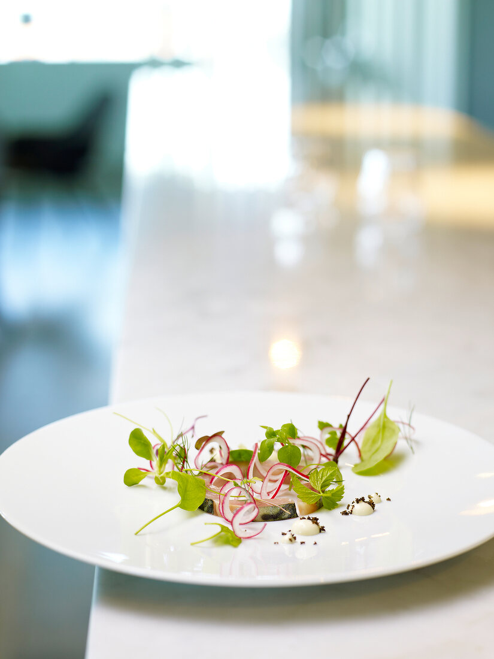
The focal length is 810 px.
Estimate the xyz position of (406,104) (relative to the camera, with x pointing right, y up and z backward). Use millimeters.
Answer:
(795, 1119, -4043)

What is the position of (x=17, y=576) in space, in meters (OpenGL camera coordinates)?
(-0.34, -0.36, -1.19)

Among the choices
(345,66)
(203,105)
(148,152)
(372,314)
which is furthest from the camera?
(345,66)

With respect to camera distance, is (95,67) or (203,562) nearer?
(203,562)

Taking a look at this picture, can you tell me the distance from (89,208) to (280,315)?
4067mm

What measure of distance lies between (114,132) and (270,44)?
8.08 ft

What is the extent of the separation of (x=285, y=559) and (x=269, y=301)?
69 centimetres

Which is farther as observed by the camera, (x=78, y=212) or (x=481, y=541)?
(x=78, y=212)

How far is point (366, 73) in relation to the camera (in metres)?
7.79

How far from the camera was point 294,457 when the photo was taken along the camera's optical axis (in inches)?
19.2

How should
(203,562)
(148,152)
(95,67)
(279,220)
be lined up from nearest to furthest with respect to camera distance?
(203,562)
(279,220)
(148,152)
(95,67)

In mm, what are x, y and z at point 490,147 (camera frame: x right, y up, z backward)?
(754, 565, -2520)

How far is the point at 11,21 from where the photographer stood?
273 inches

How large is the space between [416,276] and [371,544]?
32.4 inches

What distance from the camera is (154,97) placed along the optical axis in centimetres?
388

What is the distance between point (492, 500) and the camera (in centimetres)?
46

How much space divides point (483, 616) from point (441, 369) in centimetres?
44

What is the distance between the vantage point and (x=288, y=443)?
0.49 meters

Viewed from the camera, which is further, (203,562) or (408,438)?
(408,438)

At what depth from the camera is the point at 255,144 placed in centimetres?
254

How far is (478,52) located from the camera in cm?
675

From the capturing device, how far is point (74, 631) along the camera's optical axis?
3.67 ft

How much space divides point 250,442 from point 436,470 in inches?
5.2
